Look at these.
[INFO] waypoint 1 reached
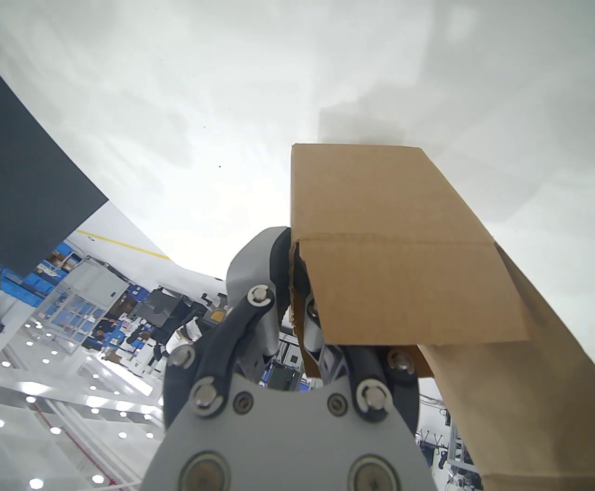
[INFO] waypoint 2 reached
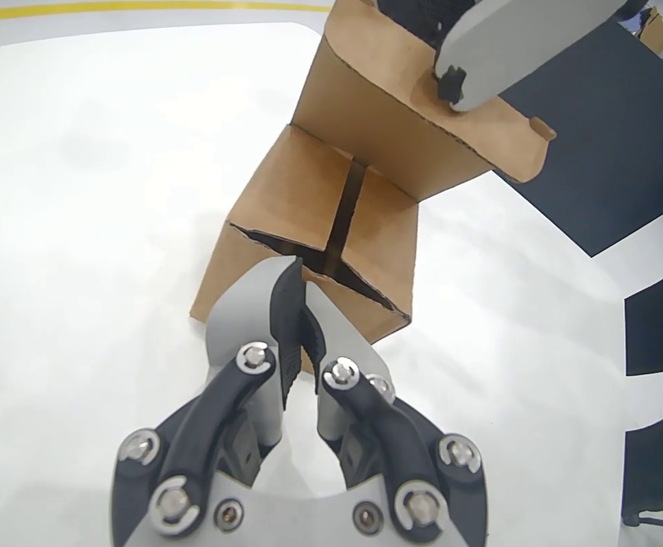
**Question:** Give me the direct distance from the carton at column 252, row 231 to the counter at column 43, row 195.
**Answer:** 0.157 m or so.

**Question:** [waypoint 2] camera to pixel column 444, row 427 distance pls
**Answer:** 0.207 m, roughly.

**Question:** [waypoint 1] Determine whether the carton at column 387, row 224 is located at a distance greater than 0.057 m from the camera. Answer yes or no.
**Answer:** yes

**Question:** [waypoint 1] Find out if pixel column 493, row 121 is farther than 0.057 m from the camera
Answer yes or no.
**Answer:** yes

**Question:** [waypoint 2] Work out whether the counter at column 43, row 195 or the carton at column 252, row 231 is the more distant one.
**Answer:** Farther: the counter

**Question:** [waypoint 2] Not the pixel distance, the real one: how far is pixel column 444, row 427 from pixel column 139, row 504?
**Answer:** Roughly 0.191 m.

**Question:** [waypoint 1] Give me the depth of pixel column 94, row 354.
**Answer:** Pixel column 94, row 354 sits about 5.011 m away.

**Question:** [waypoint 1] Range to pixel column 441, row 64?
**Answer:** That's 0.116 m.

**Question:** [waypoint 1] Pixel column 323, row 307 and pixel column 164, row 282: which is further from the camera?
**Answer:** Pixel column 164, row 282, I'd say.

